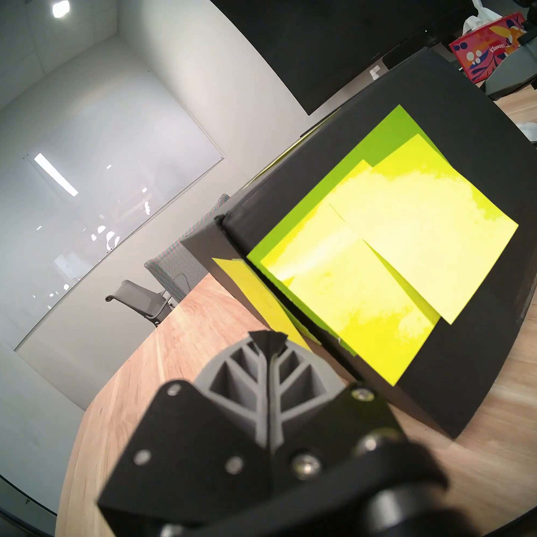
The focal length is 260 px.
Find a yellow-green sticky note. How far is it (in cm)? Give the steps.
Location: (421, 215)
Endpoints: (373, 167), (485, 276)
Size in the image = √((485 − 373)² + (276 − 167)²) = 156 px
True size ≈ 7.5 cm
Depth = focal length × true size / size in the image = 260 × 7.5 / 156 = 12.5 cm
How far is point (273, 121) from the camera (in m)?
1.906
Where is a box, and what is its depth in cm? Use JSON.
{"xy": [452, 372], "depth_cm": 11.1}
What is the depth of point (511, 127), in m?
0.158
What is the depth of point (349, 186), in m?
0.124
